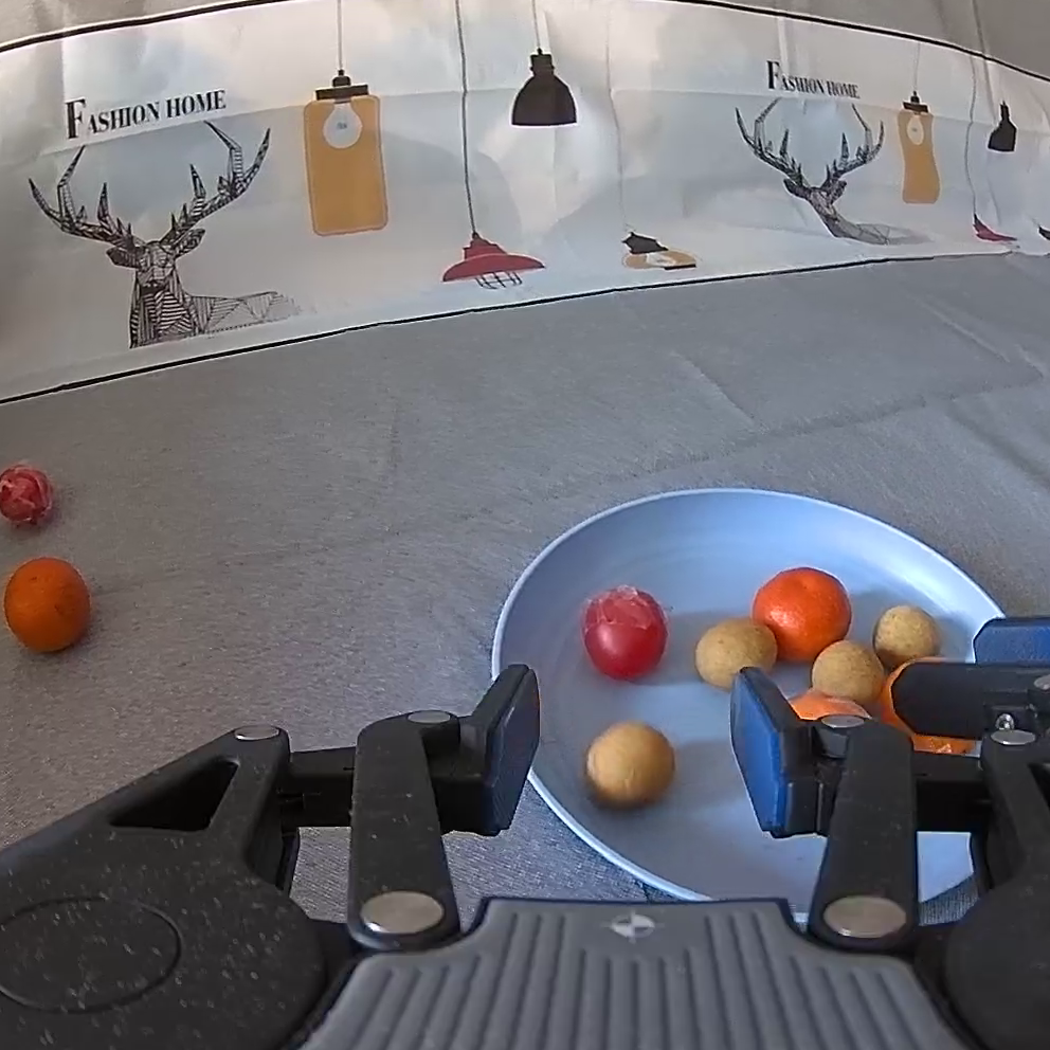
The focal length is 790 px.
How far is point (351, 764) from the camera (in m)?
0.092
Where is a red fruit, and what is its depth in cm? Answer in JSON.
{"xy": [621, 621], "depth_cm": 27.4}
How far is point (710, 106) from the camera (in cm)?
66.5
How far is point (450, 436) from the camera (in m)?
0.405
